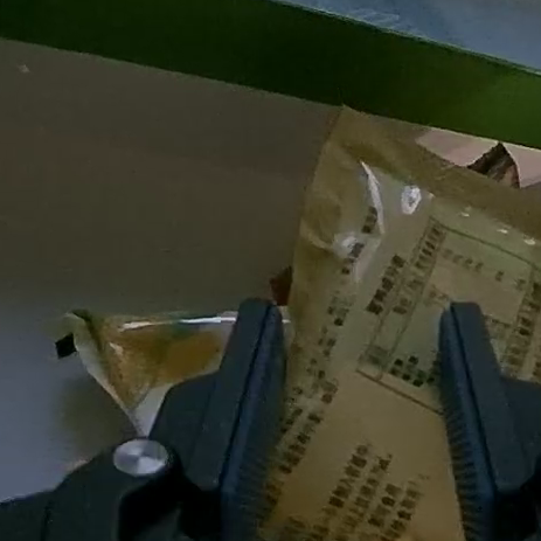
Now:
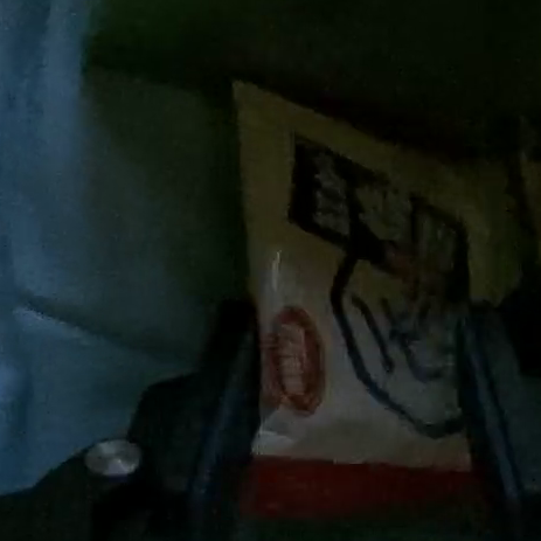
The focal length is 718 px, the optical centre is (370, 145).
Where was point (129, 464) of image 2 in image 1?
on the gripper
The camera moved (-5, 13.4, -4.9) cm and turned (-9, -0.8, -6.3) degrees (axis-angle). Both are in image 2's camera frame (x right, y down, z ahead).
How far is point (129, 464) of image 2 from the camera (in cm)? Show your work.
Same point in image 1: it moves with the camera, so can't triangulate
Depth ≈ 7.6 cm
